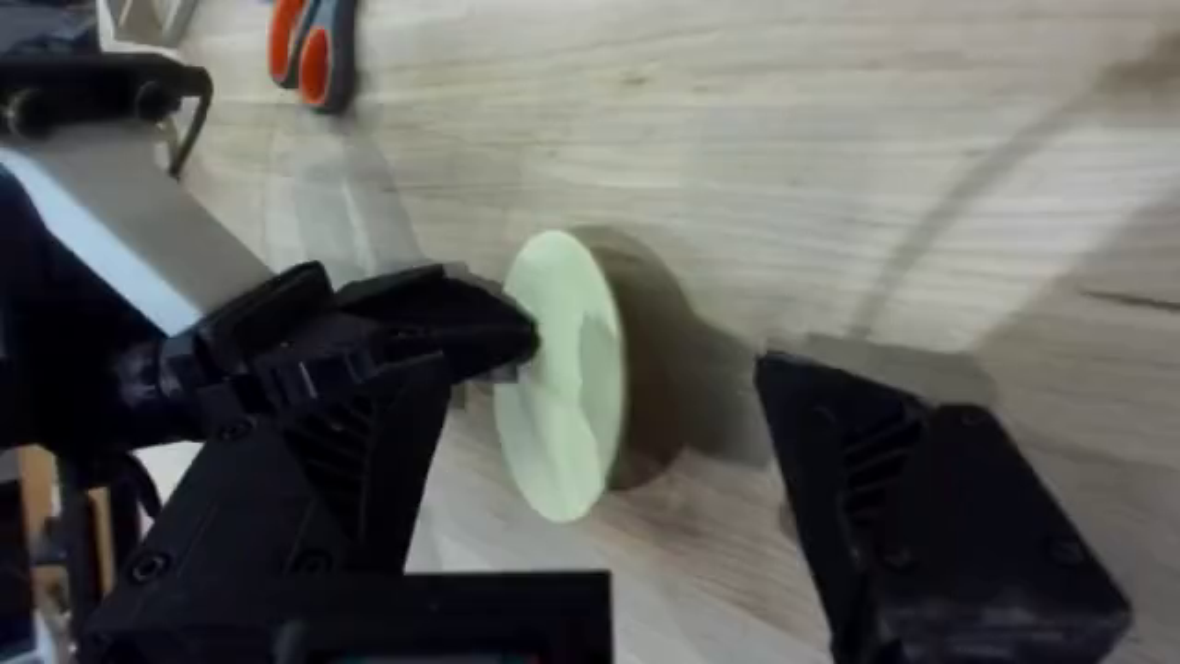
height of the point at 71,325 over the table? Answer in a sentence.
It's 141 millimeters up.
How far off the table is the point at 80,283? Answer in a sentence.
It's 138 millimeters up.
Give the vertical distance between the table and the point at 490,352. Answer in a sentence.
It's 34 millimeters up.
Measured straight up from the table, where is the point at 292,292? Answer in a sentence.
Its height is 74 millimeters.
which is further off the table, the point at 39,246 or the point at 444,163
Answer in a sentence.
It's the point at 39,246.
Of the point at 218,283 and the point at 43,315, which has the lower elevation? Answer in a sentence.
The point at 218,283 is lower.
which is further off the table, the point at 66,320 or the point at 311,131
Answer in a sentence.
It's the point at 66,320.
